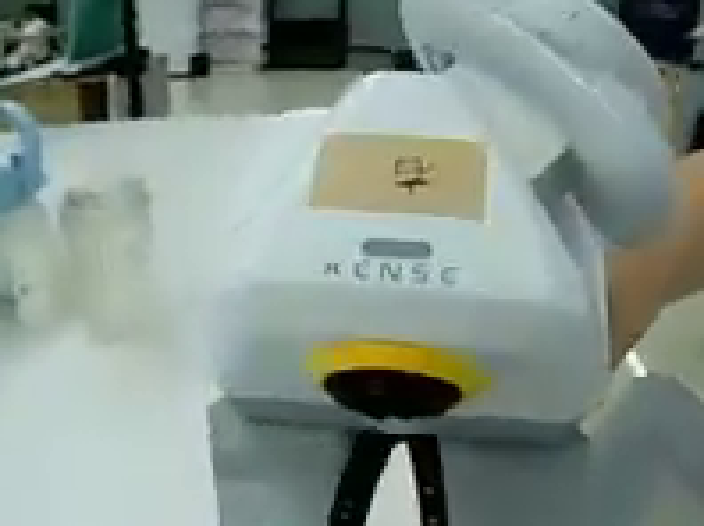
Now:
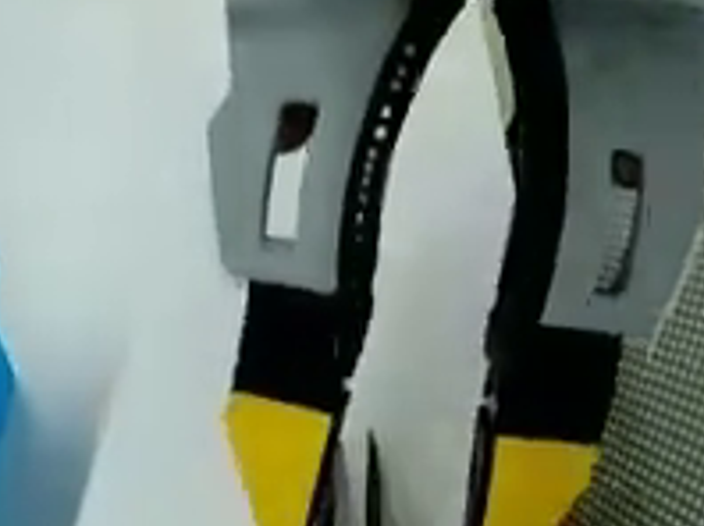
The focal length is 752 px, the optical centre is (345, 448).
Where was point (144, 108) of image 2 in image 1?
out of view
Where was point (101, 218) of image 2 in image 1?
out of view
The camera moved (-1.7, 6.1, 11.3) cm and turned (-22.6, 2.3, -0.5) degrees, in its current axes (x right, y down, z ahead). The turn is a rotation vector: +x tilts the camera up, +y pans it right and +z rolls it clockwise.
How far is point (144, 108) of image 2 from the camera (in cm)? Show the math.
In image 1: out of view, so can't triangulate
Depth by eye ~ 29.6 cm
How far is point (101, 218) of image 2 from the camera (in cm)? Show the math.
In image 1: out of view, so can't triangulate
Depth by eye ~ 25.6 cm
